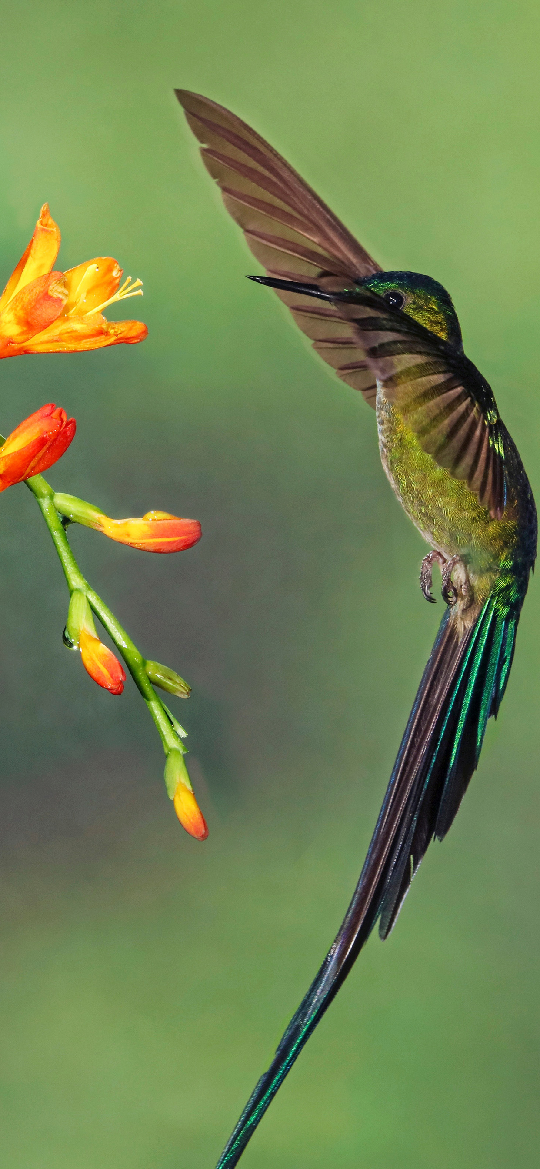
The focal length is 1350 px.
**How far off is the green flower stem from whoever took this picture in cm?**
23 centimeters

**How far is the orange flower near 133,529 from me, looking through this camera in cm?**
24 centimeters

